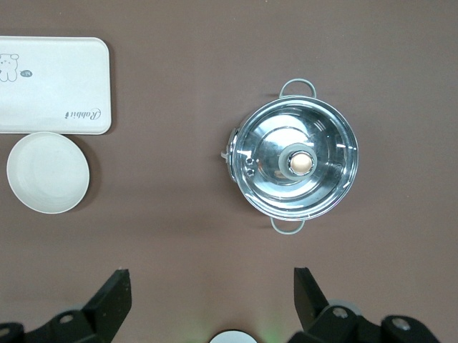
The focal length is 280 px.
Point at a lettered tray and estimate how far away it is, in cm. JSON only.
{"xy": [54, 78], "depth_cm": 64.8}
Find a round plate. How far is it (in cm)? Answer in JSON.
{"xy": [46, 167], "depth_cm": 67.5}
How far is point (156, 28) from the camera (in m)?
0.631
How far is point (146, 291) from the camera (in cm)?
71.0
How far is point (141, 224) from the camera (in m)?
0.689
